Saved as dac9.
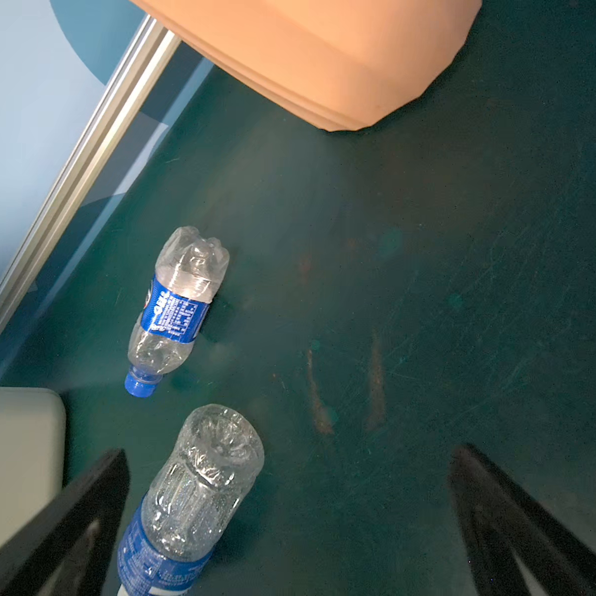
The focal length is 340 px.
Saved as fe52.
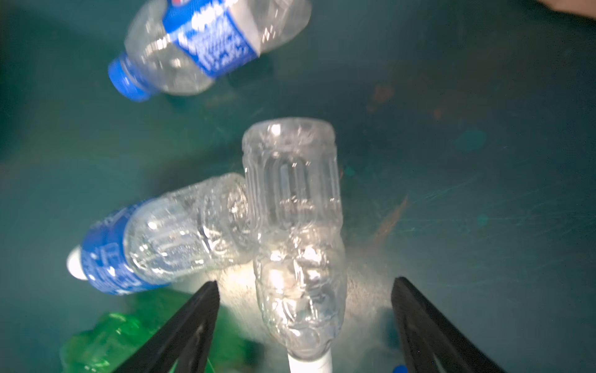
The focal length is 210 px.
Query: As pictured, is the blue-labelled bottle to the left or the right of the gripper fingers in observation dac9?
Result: left
